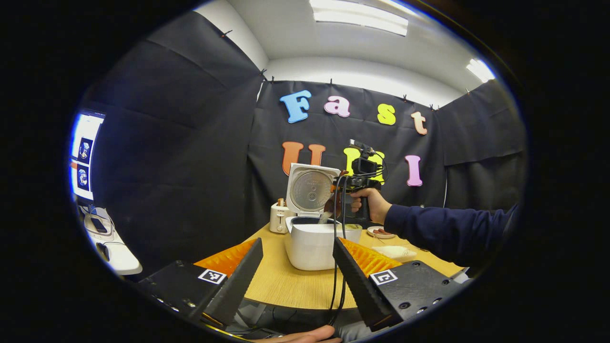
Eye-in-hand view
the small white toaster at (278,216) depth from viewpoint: 71.4 cm.
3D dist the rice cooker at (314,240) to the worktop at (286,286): 17.1 cm.
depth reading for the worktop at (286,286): 29.5 cm.
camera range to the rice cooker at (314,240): 36.6 cm.
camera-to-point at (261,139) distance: 105.8 cm.
